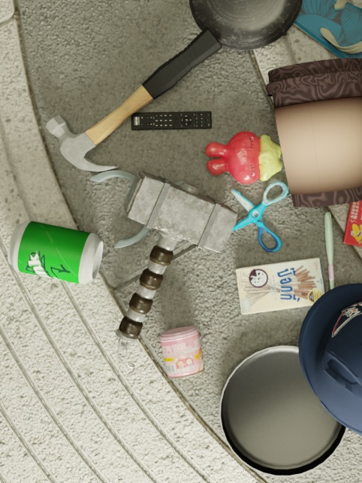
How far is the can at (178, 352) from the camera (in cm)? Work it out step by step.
Edge pixels: (177, 327), (185, 376)
Real span across the view ≈ 8.5 cm
Span in the image = √((185 - 177)² + (376 - 327)²) = 50 px
Focal length ≈ 690 px
Distance from the camera = focal length × real span / span in the image = 690 × 8.5 / 50 = 117.3 cm
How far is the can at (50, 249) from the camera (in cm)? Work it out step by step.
Edge pixels: (10, 243), (102, 261)
Real span across the view ≈ 15.6 cm
Span in the image = √((102 - 10)² + (261 - 243)²) = 94 px
Distance from the camera = focal length × real span / span in the image = 690 × 15.6 / 94 = 114.5 cm
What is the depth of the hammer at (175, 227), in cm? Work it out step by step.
Edge pixels: (185, 189), (121, 346)
Real span across the view ≈ 28.5 cm
Span in the image = √((185 - 121)² + (346 - 189)²) = 170 px
Distance from the camera = focal length × real span / span in the image = 690 × 28.5 / 170 = 115.7 cm
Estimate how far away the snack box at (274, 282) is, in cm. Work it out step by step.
Edge pixels: (238, 293), (323, 282)
Real span across the view ≈ 15.1 cm
Span in the image = √((323 - 238)² + (293 - 282)²) = 86 px
Distance from the camera = focal length × real span / span in the image = 690 × 15.1 / 86 = 121.2 cm
